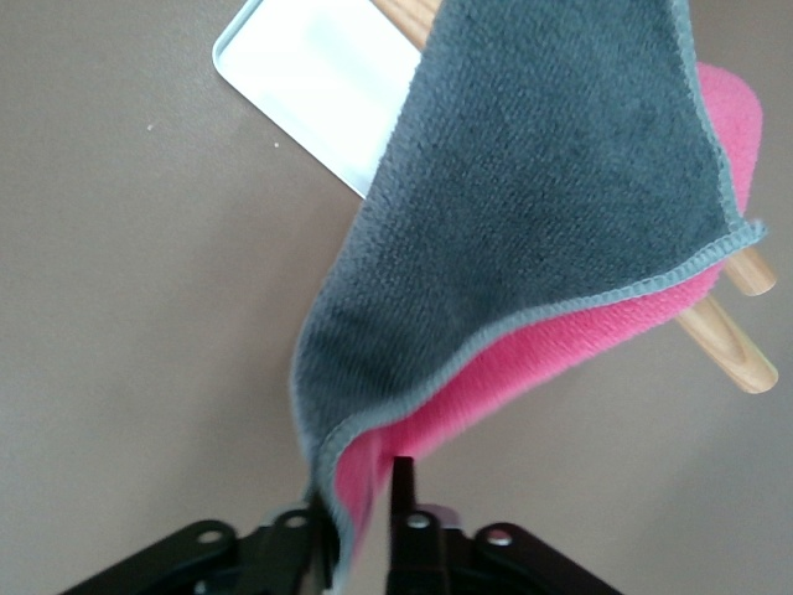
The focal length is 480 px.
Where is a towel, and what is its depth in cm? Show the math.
Location: (533, 186)
Edge pixels: (291, 374), (694, 53)
Size in the image = sqrt((694 - 291)^2 + (374 - 53)^2) = 515 px
Physical size ≈ 15.0 cm
Distance from the camera = focal length * physical size / size in the image = 480 * 15.0 / 515 = 14.0 cm
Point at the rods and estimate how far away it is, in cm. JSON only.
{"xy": [731, 346], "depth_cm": 16.7}
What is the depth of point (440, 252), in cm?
14.2
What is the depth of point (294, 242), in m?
0.24
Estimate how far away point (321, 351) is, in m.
0.14
